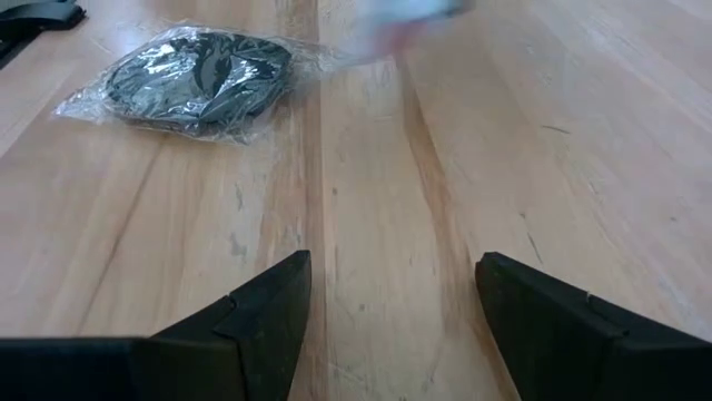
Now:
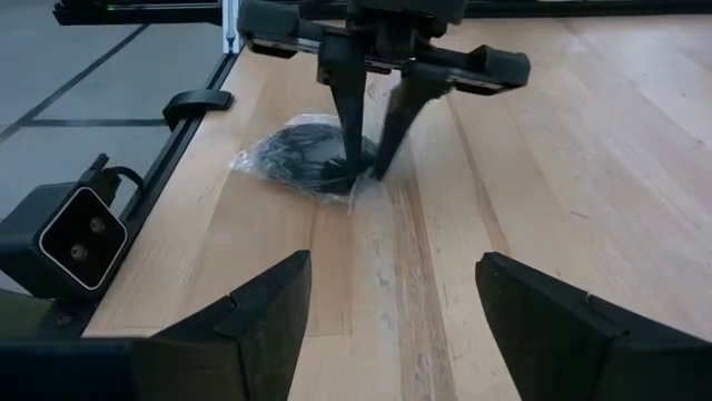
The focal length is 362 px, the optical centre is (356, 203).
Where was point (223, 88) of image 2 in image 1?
[75, 2]
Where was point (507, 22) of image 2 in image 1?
out of view
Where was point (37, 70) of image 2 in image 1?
out of view
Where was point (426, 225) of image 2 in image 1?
[323, 158]
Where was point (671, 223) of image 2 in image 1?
[687, 130]
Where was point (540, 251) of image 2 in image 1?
[494, 183]
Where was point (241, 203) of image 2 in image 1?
[49, 147]
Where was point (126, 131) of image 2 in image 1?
hidden
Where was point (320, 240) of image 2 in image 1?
[154, 191]
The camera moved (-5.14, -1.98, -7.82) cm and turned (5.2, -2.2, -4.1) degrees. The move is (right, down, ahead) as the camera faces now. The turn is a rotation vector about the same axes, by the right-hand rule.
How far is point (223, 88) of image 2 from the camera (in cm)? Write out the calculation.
Same point in image 1: (75, 2)
Lens distortion: small
Without the rotation = (75, 2) rotated by (-5.2, 2.2, 4.1) degrees = (121, 30)
Parallax in x = 121 − 223 = -102 px
Pixels from centre = 121 − 356 = -235 px
Depth = (focal length × move right − pixels from centre × move ahead) / parallax = (362 × (-5.14) − (-235) × (-7.82)) / (-102) = (-1860.68 − 1837.7) / (-102) = -3698.38 / (-102) = 36.3 cm
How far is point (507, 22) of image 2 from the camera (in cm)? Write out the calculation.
Same point in image 1: out of view, so can't triangulate
Depth ≈ 48.5 cm
